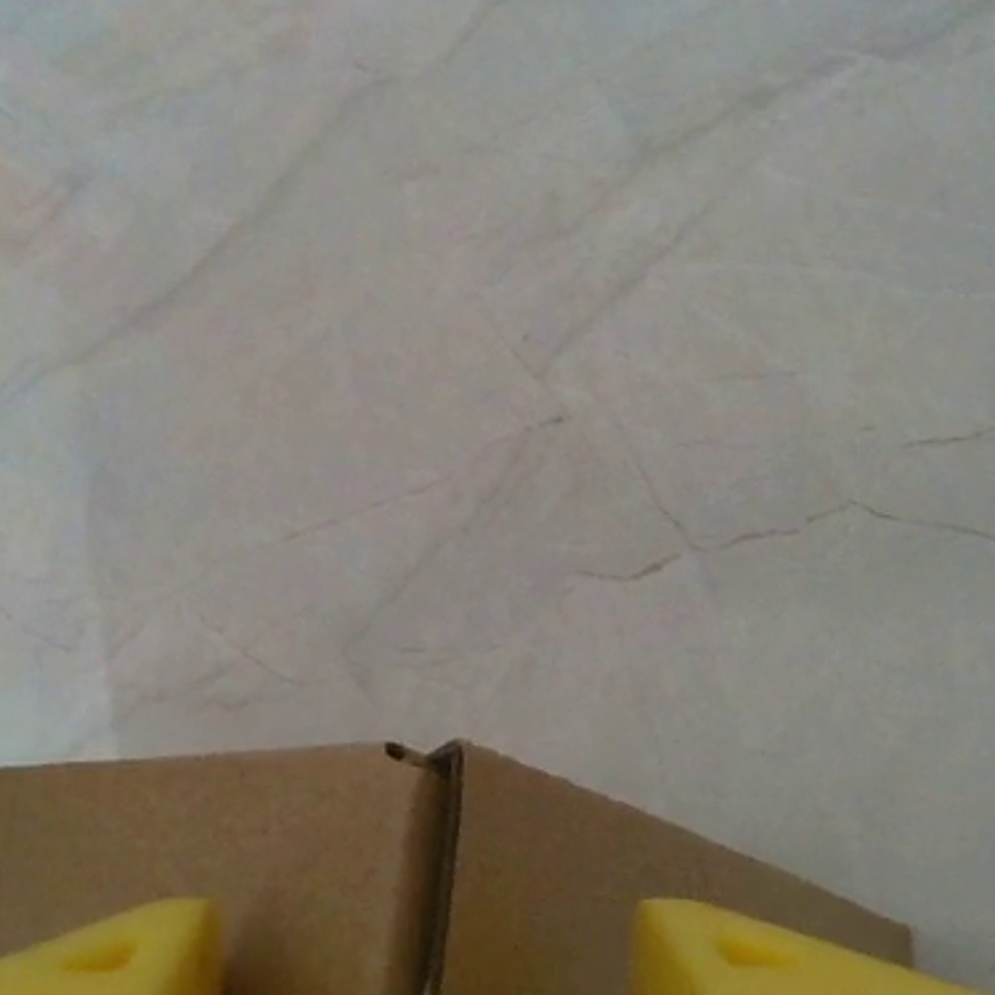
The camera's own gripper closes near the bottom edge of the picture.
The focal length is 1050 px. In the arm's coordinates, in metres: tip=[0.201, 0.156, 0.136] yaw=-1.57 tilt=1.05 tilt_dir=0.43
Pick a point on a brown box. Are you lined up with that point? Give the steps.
Brown box: at (428, 906)
Where the gripper would land if lowered straight down: (428, 956)
Gap right in the image ≈ 0.004 m
Gap up in the image ≈ 0.004 m
Image right, in the arm's axes = (cos(yaw), sin(yaw)) = (cos(-1.57), sin(-1.57)) = (0.001, -1.000)
Image up, in the arm's axes = (-sin(yaw), cos(yaw)) = (1.000, 0.001)
Move = gap right · image right + gap up · image up = 0.004 · (0.001, -1.000) + 0.004 · (1.000, 0.001) = (0.004, -0.004) m
Goal = tip + move = (0.201, 0.156) + (0.004, -0.004) = (0.205, 0.152) m
Distance to move = √(0.004² + (-0.004)²) = 0.006 m
Lined up (within 0.02 m)? 0.006 < 0.02, so yes
